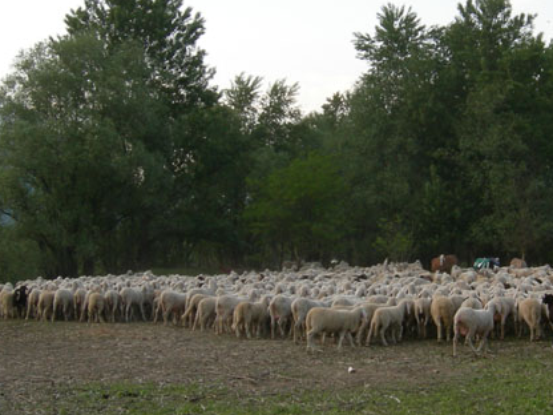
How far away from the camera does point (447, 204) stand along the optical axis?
4027cm

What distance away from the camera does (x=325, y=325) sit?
584 inches

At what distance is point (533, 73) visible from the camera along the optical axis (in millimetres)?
40878

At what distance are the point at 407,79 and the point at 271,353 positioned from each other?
100 ft

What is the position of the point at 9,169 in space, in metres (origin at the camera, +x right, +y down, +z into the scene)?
(-10.92, -1.58, 34.20)

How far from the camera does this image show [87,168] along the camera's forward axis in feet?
118

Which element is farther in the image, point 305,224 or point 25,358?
point 305,224

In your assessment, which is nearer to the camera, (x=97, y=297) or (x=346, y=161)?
(x=97, y=297)

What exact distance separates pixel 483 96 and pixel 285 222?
11.9 meters

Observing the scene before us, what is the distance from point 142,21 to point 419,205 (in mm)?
18550

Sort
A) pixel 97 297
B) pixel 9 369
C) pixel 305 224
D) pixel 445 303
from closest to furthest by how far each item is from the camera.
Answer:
pixel 9 369, pixel 445 303, pixel 97 297, pixel 305 224

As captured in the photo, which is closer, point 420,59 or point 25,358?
point 25,358

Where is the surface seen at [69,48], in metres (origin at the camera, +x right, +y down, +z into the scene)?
(-9.40, -7.28, 37.53)

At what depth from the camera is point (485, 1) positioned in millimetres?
43132

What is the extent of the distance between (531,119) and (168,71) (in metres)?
20.3

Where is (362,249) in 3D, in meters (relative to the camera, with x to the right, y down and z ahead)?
(4.72, 2.29, 44.07)

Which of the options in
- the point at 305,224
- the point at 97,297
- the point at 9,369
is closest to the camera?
the point at 9,369

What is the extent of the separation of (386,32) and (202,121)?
1117 cm

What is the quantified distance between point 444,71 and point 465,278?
2148cm

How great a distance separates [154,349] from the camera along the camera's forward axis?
49.1ft

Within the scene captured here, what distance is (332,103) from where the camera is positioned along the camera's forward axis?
67.0 m

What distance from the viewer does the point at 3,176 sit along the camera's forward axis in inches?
1338

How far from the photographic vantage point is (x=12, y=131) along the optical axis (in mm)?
34750
